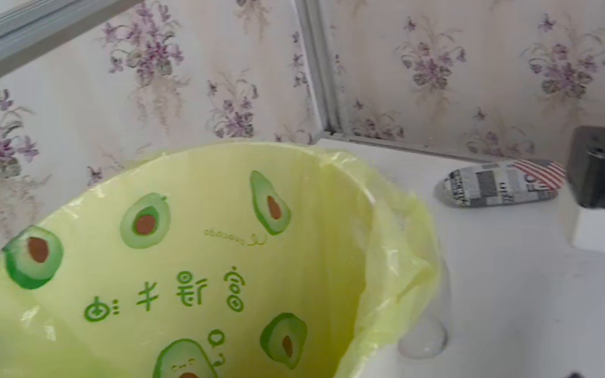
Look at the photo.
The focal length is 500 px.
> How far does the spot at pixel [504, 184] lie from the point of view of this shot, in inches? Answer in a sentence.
The estimated depth of the spot at pixel [504, 184] from the camera is 27.3in.
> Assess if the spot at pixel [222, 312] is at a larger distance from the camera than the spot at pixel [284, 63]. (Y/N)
N
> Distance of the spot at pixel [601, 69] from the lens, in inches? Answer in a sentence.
In camera coordinates, the spot at pixel [601, 69] has a depth of 27.5in.
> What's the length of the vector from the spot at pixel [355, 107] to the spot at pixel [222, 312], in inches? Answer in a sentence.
The spot at pixel [355, 107] and the spot at pixel [222, 312] sit about 24.4in from each other.
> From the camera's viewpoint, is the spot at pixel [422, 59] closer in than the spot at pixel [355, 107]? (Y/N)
Y
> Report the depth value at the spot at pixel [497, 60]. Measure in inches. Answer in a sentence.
The camera sees the spot at pixel [497, 60] at a depth of 30.4in.
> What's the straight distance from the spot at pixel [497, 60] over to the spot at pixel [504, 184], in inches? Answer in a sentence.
The spot at pixel [497, 60] and the spot at pixel [504, 184] are 7.9in apart.
